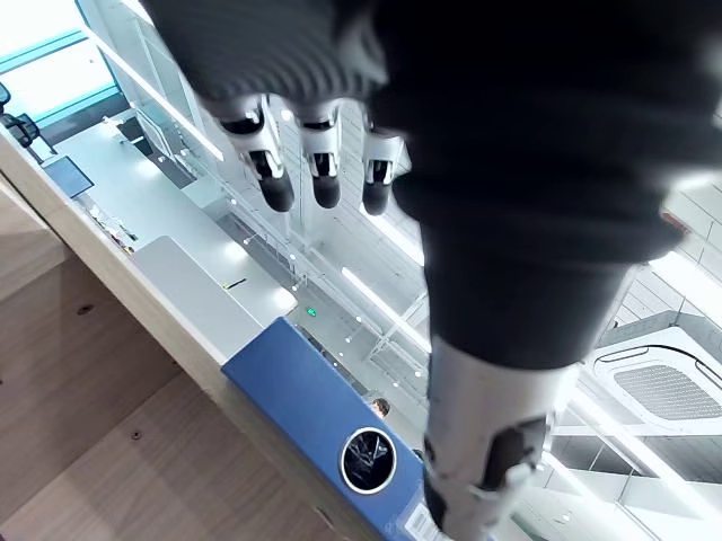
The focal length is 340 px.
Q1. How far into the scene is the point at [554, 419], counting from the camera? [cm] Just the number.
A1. 7.9

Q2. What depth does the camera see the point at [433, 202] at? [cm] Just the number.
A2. 6.3

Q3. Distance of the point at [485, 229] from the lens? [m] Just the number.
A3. 0.060

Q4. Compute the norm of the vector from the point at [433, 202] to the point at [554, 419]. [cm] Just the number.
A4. 5.9

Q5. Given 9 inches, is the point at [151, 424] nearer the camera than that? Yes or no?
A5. no

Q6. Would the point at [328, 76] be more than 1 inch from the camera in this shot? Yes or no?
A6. yes

